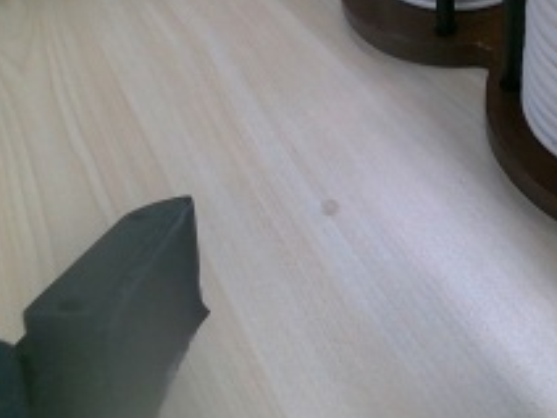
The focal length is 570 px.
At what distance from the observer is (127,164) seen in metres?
0.226

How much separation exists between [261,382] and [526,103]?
4.43 inches

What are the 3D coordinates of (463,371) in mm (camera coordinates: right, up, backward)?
(48, -42, -144)

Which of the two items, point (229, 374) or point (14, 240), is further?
point (14, 240)

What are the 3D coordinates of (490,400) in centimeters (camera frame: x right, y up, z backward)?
(5.3, -4.8, -13.8)

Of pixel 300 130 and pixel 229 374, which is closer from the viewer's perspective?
pixel 229 374

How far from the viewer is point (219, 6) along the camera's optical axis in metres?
0.272

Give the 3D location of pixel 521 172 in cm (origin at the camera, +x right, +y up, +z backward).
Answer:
(7.2, 1.1, -16.1)

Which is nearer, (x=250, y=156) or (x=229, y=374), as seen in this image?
(x=229, y=374)

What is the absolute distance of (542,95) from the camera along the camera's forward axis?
151 mm

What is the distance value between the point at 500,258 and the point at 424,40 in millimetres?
89

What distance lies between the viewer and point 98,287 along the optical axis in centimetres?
7.4

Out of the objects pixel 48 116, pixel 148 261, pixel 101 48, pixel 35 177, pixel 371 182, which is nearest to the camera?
pixel 148 261

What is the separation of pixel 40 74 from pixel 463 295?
0.724 ft

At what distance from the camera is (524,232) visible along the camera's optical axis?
6.31 inches

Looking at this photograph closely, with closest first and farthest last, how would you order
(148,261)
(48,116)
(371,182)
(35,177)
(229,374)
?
1. (148,261)
2. (229,374)
3. (371,182)
4. (35,177)
5. (48,116)

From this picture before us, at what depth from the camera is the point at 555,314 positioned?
14.5 cm

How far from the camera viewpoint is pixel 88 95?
0.848ft

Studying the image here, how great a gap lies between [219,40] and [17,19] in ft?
0.420

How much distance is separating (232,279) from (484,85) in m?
0.111

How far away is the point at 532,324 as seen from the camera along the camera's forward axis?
14.5 centimetres

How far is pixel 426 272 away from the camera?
6.41 inches

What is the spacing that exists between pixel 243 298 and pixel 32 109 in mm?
148
